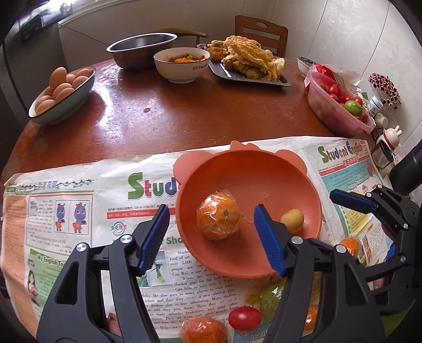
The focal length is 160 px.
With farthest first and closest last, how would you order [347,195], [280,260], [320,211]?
[320,211], [347,195], [280,260]

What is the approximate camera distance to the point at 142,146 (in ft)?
0.661

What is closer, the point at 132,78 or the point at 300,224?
the point at 300,224

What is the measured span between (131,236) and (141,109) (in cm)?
22.7

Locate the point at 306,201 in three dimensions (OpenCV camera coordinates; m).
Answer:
(0.113, 0.039, 0.167)

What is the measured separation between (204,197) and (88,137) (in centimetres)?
20.5

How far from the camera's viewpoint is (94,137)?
20.0cm

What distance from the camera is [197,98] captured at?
0.271 m

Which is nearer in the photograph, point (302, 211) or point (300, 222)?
point (300, 222)

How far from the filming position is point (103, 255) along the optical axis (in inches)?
2.45

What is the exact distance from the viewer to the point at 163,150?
201mm

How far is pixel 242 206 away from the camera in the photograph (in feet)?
0.558

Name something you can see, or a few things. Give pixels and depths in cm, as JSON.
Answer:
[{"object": "salmon bear-eared plate", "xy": [251, 169], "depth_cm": 18.6}, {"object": "small yellow fruit", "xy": [292, 220], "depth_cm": 14.4}]

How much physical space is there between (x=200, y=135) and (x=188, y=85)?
0.468 ft

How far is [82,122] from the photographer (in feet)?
0.705

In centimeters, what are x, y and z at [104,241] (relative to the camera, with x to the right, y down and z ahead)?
(-11.0, 7.6, 12.9)

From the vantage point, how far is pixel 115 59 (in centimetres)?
27.7

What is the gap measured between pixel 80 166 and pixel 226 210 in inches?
7.69
